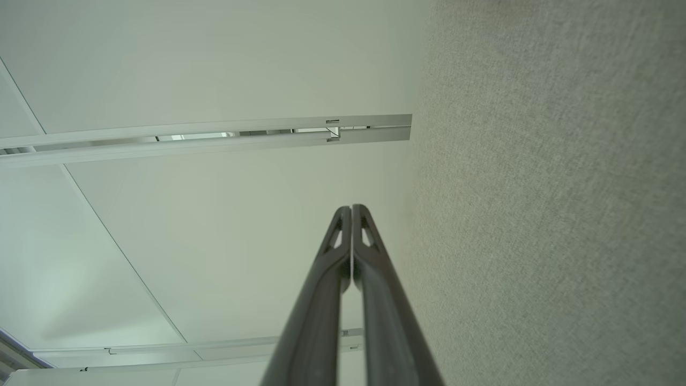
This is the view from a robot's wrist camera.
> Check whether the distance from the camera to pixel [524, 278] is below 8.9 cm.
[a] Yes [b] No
[b] No
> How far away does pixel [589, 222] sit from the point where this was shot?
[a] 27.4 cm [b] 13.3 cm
[b] 13.3 cm
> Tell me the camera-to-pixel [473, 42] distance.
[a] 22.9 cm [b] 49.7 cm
[a] 22.9 cm
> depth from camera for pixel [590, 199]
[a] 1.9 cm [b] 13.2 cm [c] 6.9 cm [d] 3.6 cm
[b] 13.2 cm
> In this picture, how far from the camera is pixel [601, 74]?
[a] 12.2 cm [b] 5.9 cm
[a] 12.2 cm
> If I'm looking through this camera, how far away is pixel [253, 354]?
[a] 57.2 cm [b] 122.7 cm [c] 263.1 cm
[b] 122.7 cm
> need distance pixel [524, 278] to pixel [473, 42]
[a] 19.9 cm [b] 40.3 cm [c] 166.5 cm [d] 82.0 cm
[a] 19.9 cm
